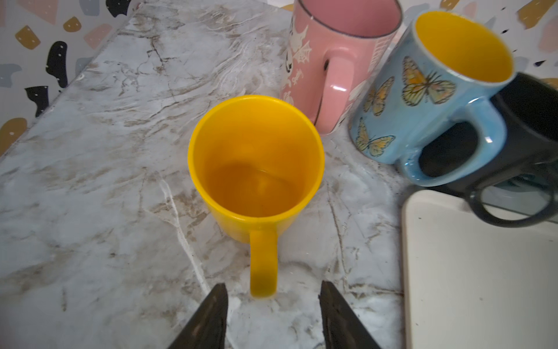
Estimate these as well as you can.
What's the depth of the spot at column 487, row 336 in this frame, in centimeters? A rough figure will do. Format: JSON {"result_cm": 18}
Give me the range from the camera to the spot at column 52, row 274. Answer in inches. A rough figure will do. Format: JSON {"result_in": 6}
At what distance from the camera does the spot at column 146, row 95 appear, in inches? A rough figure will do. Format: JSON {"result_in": 10}
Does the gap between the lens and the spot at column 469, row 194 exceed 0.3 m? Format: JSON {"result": false}
